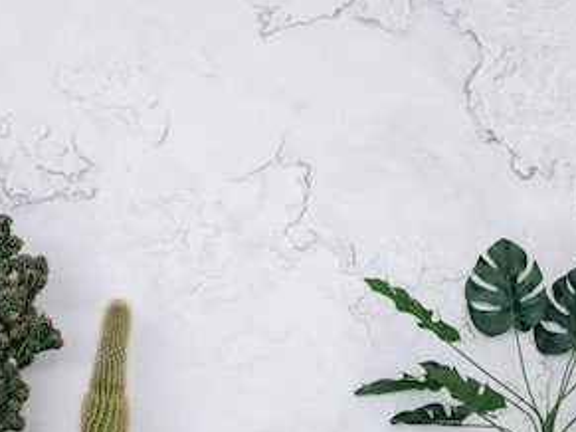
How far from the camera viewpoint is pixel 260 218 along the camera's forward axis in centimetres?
177

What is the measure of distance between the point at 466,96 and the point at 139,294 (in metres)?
0.56

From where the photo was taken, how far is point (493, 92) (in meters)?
1.82

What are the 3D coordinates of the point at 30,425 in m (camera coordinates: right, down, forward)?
(-0.36, 0.30, 1.70)

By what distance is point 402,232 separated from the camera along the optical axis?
1.77 meters

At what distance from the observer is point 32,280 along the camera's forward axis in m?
1.59

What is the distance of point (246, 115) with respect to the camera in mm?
1797

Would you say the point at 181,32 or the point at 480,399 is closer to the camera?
the point at 480,399

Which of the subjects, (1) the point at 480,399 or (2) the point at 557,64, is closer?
(1) the point at 480,399

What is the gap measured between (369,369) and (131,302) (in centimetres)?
35

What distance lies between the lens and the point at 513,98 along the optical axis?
182 cm

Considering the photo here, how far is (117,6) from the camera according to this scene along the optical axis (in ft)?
5.97

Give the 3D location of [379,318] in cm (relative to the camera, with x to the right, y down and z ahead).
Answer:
(13, 15, 175)

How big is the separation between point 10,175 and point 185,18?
1.14ft

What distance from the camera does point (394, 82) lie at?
5.95 feet

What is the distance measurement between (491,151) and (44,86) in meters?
0.67

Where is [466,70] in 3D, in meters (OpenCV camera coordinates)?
(0.26, -0.21, 1.82)

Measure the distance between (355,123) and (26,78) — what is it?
1.61 feet

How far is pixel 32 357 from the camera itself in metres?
1.58

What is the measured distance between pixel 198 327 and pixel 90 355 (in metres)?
0.16
